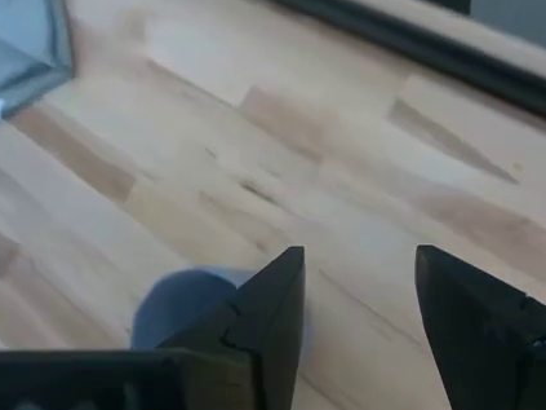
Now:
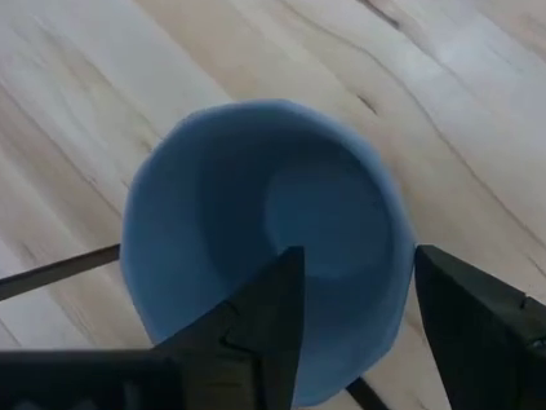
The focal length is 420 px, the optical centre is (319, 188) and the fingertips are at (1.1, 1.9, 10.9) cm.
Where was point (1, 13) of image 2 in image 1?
[42, 230]
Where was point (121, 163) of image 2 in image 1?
[122, 314]
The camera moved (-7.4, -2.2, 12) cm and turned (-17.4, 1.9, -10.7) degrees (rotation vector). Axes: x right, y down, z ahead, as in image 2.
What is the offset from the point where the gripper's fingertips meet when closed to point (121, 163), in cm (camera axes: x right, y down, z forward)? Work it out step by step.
Same point in image 1: (122, 314)
Lens distortion: small, but the shift is too small to rely on once the turn is undone
Depth by eye ≈ 22.4 cm
Right of the camera = (x - centre x) · depth / focal length = (121 - 319) · 22.4 / 420 = -10.6 cm
Down from the camera = (y - centre y) · depth / focal length = (163 - 188) · 22.4 / 420 = -1.3 cm
Offset = (right, down, depth) - fingertips = (-10.6, -1.3, 22.4) - (1.1, 1.9, 10.9) = (-11.7, -3.2, 11.5) cm
Is that point where the fingertips would close? no
